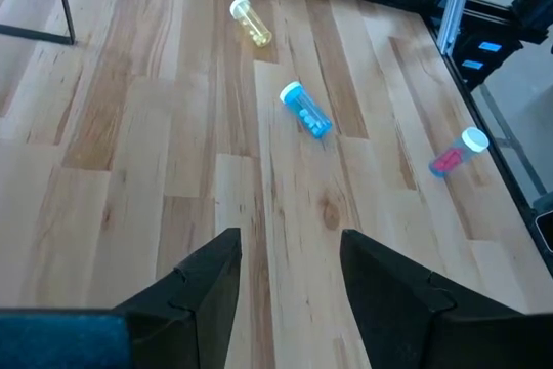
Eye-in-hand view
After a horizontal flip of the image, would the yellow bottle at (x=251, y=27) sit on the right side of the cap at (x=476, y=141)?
yes
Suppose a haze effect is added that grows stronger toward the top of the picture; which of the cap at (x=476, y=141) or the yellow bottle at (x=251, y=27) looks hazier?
the yellow bottle
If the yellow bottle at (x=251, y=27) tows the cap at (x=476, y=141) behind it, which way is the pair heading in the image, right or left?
left
